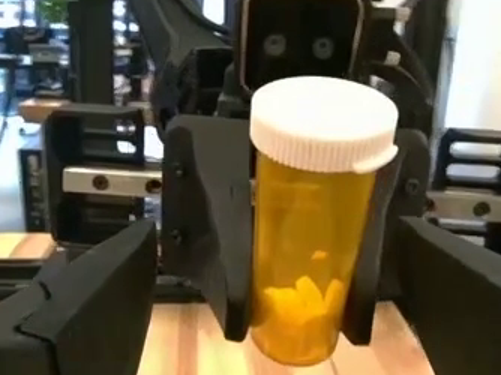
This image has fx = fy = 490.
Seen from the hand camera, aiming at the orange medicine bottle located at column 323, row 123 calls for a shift up.
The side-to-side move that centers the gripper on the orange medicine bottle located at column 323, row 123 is 0.006 m to the right.
